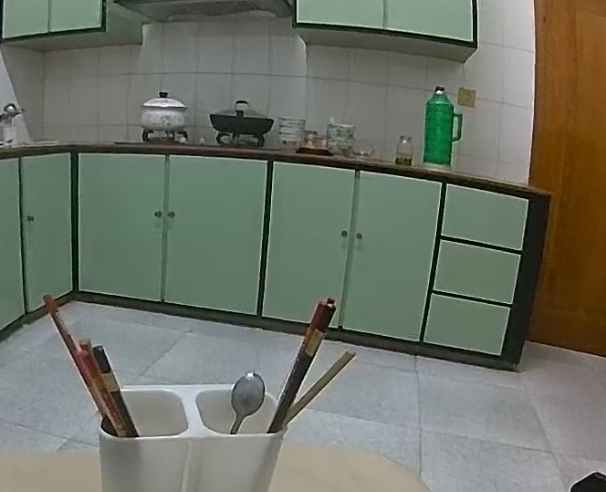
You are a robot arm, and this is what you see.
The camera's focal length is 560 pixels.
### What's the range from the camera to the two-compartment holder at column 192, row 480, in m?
0.41m

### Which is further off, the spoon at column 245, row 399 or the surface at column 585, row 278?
The surface at column 585, row 278

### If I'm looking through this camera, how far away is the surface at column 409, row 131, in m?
2.73m

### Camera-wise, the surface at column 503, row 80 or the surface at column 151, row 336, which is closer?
The surface at column 151, row 336

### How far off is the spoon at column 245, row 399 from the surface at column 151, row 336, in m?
1.87m

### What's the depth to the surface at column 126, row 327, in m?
2.30m

